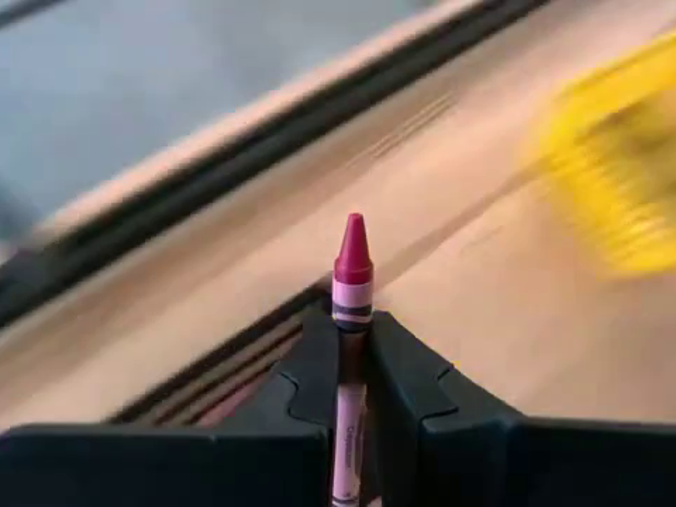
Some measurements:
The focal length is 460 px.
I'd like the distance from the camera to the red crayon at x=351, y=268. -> about 9.5 cm
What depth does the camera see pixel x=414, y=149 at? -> about 28.5 cm
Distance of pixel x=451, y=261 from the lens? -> about 26.1 cm
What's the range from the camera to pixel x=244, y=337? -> about 22.9 cm
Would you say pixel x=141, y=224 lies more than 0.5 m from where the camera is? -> no
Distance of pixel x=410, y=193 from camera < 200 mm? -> no
